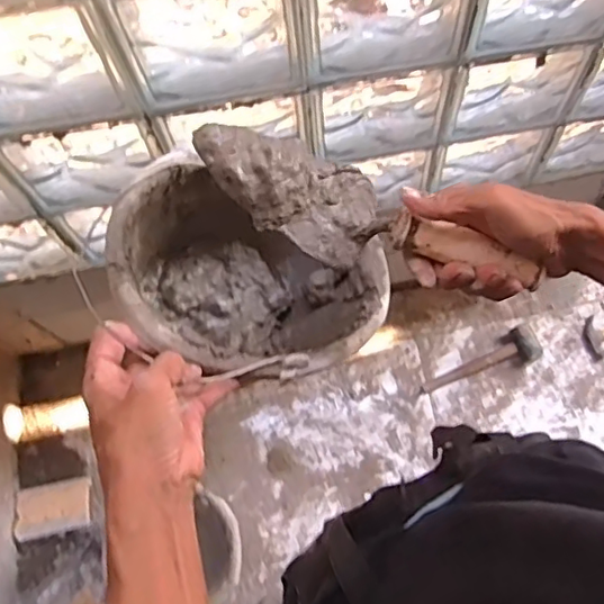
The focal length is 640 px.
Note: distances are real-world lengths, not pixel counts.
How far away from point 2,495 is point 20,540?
106 mm

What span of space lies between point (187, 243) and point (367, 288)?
0.654 feet

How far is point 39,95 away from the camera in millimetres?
692

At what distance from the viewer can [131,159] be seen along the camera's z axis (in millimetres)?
820

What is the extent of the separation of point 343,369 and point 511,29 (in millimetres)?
908

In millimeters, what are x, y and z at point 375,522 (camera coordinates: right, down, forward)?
(62, 173, 539)

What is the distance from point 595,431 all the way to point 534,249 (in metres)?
1.13

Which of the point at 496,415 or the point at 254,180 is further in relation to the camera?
the point at 496,415

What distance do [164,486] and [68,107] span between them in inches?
18.48

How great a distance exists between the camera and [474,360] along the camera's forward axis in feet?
4.71

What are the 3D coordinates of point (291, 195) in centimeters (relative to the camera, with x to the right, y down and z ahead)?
(-0.6, -7.7, 45.1)

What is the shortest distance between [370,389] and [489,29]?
91.0cm

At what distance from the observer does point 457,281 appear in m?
0.45

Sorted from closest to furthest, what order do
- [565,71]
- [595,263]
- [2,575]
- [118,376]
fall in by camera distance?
[595,263] < [118,376] < [565,71] < [2,575]

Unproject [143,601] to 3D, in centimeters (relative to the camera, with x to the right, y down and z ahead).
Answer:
(-8.6, 16.4, 39.7)

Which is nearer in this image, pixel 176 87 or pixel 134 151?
pixel 176 87

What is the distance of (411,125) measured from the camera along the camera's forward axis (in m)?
0.85

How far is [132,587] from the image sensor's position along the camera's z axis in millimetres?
397

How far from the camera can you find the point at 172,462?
16.55 inches

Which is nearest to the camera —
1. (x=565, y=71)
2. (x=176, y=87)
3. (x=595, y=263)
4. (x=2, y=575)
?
(x=595, y=263)

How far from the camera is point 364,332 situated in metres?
0.57

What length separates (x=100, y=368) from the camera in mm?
462

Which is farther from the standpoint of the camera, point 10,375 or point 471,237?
point 10,375
